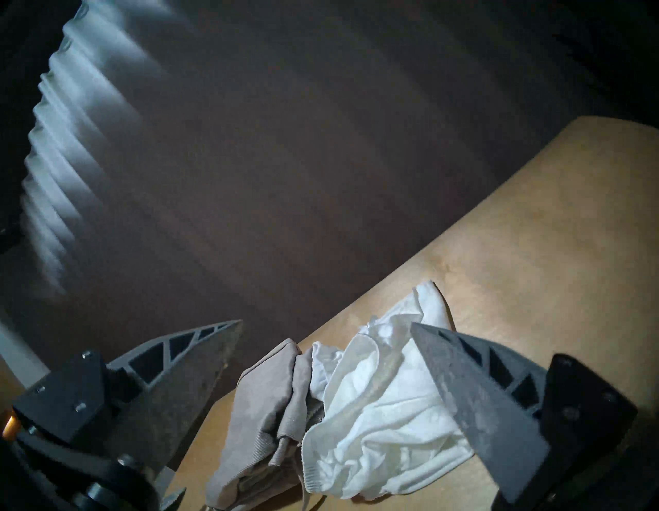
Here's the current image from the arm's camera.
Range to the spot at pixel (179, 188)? ~1072 millimeters
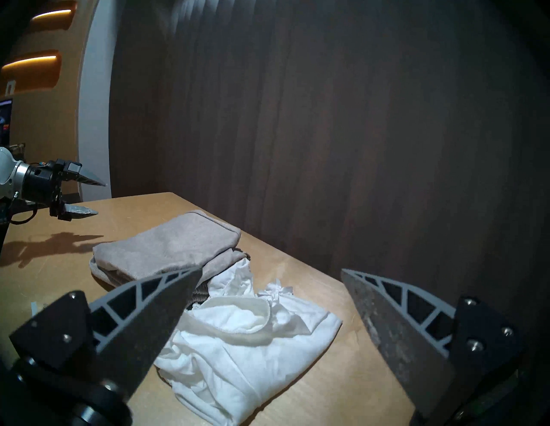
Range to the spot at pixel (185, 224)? ~429 millimeters
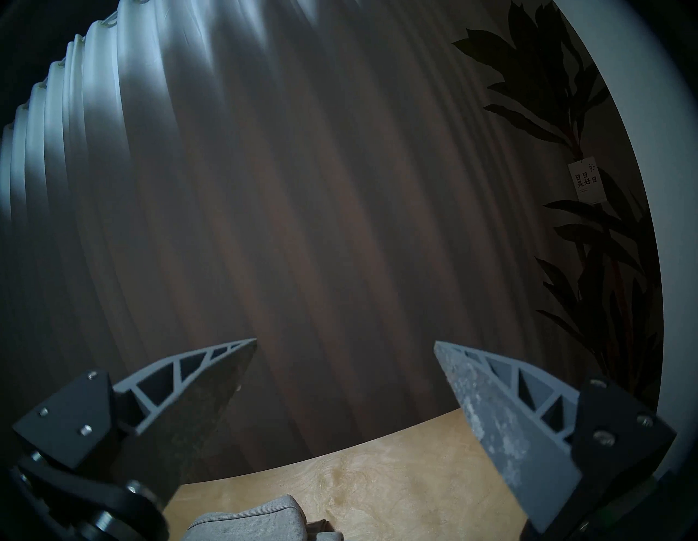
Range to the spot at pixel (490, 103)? ~846 millimeters
